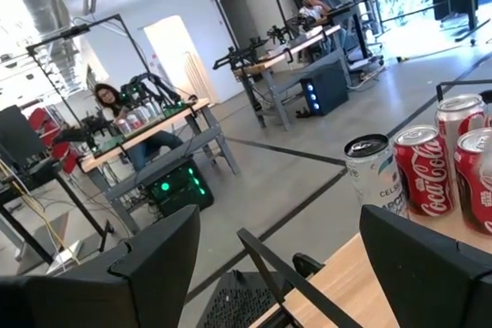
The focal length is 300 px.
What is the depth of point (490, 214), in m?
0.35
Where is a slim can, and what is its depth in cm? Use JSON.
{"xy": [373, 169], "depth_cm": 35.1}
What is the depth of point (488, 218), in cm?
35.2
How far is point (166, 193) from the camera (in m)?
2.38
